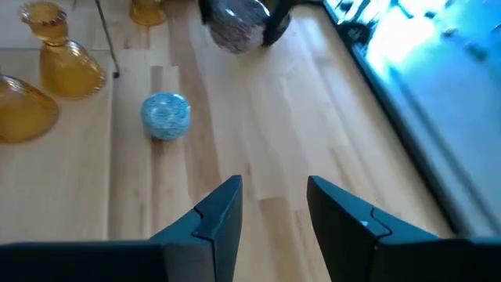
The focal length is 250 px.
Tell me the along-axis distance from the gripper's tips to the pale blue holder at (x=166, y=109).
227mm.
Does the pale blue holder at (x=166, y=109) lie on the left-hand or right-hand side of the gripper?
Left.
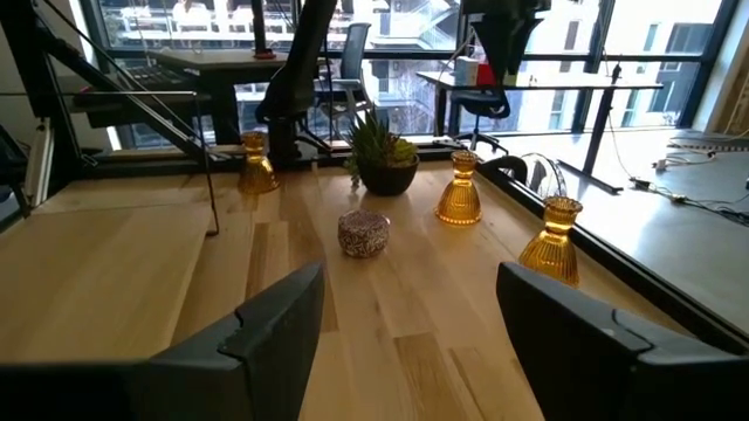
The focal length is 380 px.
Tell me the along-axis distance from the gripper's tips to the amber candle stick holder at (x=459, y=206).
417mm.
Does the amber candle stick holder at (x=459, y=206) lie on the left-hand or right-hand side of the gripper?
Right.
